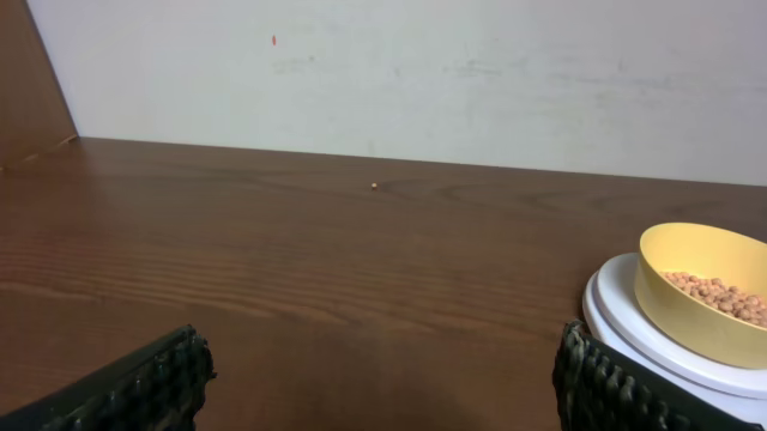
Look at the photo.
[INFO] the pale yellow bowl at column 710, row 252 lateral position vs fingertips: Right by 0.262 meters.
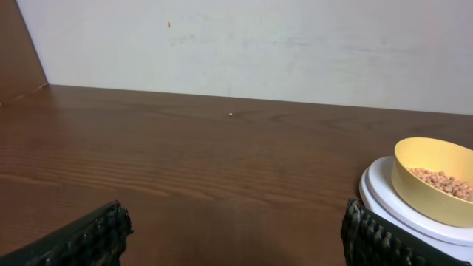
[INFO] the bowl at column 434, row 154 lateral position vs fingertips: Right by 0.258 meters.
